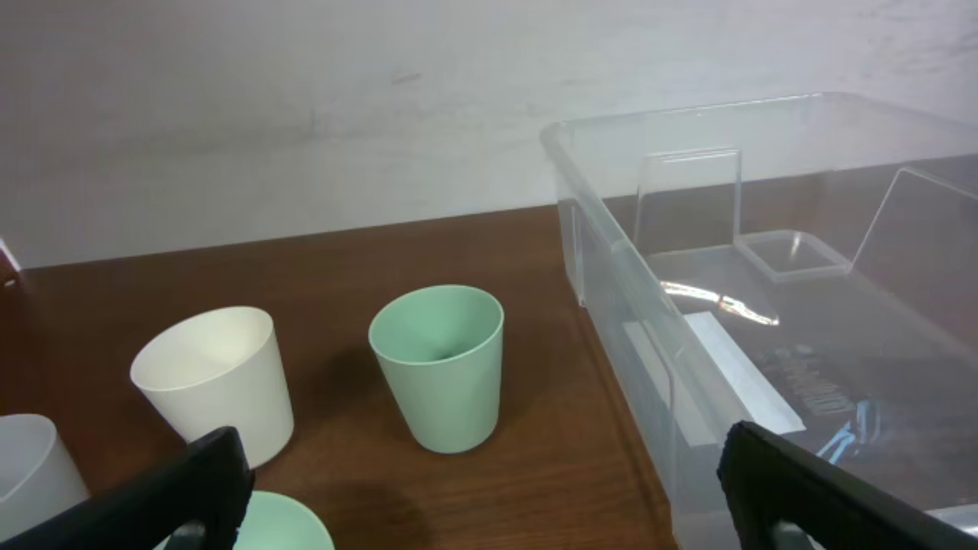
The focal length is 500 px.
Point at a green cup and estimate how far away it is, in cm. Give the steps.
Pixel: (436, 329)
Endpoints: (436, 286), (436, 451)
Size in pixels = 451 - 286 = 165 px
Real size ≈ 10.2 cm
Depth = focal length × real size / size in pixels = 500 × 10.2 / 165 = 30.9 cm
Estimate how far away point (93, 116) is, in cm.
55.1
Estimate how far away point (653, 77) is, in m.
0.571
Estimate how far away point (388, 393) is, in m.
0.364
